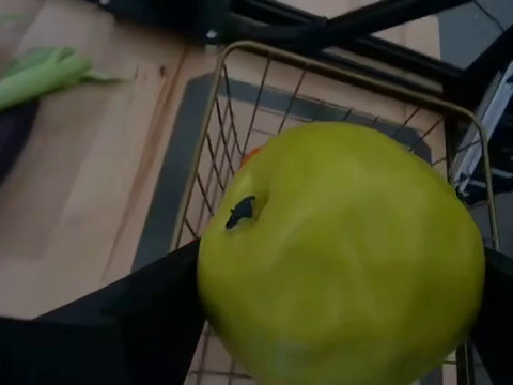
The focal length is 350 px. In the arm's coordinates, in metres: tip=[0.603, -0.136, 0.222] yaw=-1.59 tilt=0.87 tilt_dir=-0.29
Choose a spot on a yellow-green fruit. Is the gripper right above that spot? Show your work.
Yellow-green fruit: at (341, 251)
Going straight down, the gripper lands at: (336, 256)
Offset right in the picture ≈ -0.013 m
Offset up in the picture ≈ -0.010 m
Picture right, in the arm's axes = (cos(yaw), sin(yaw)) = (cos(-1.59), sin(-1.59)) = (-0.019, -1.000)
Picture up, in the arm's axes = (-sin(yaw), cos(yaw)) = (1.000, -0.019)
Move = offset right × picture right + offset up × picture up = -0.013 × (-0.019, -1.000) + (-0.010) × (1.000, -0.019) = (-0.010, 0.013) m
Goal = tip + move = (0.603, -0.136) + (-0.010, 0.013) = (0.593, -0.123) m
Distance to move = √((-0.010)² + 0.013²) = 0.016 m
Lined up (within 0.02 m)? 0.016 < 0.02, so yes
